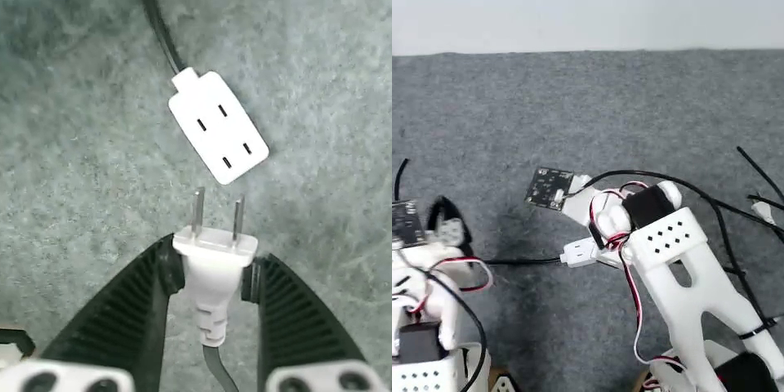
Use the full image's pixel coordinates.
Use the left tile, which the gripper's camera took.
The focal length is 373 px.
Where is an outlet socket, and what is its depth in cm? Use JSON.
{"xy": [217, 136], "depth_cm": 17.7}
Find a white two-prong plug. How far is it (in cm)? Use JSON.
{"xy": [209, 286], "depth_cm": 12.4}
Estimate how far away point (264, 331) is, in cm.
9.3
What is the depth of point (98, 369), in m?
0.07
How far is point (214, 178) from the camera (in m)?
0.20
